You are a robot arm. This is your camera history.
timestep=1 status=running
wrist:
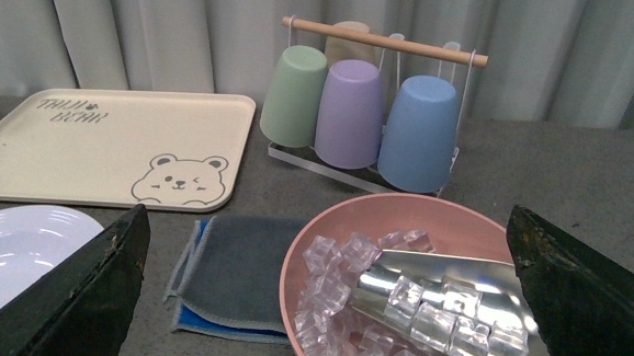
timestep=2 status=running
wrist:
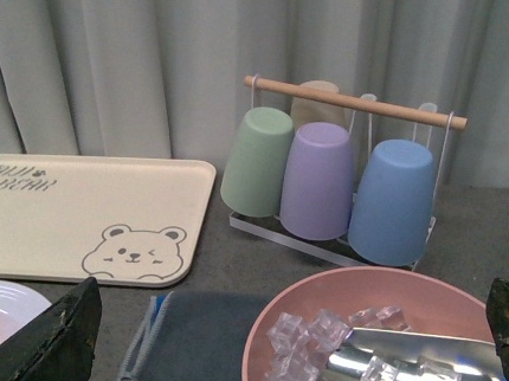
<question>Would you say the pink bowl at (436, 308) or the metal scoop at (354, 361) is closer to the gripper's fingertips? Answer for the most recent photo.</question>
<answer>metal scoop</answer>
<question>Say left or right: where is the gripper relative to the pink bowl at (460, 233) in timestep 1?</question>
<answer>left</answer>
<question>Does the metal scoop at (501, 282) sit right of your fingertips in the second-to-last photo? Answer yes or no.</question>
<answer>Yes</answer>
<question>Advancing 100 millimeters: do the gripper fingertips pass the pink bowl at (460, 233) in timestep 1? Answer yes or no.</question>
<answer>No</answer>
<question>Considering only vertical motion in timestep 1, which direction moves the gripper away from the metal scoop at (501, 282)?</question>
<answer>up</answer>
